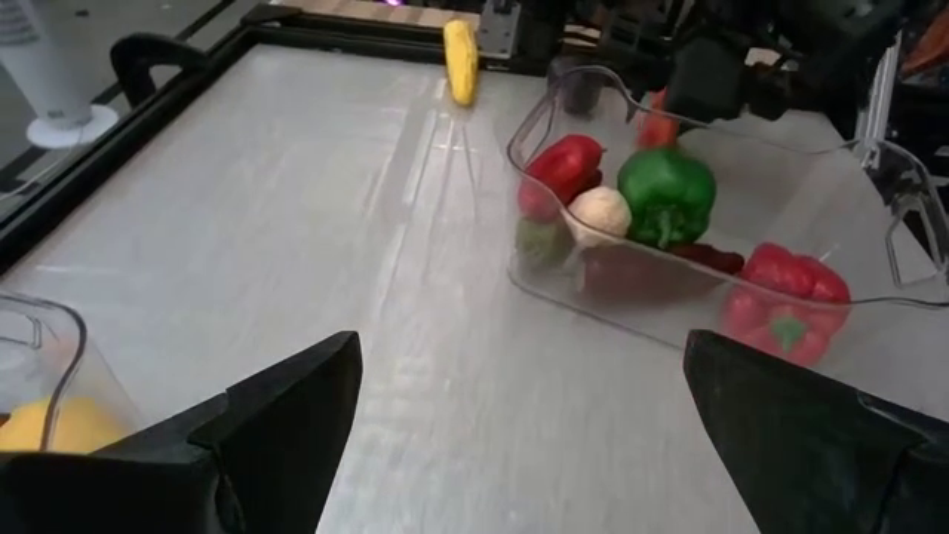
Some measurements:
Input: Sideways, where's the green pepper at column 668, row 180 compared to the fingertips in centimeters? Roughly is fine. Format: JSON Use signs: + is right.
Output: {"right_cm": 12}
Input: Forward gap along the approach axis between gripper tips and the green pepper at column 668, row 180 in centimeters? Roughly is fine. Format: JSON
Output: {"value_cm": 24}
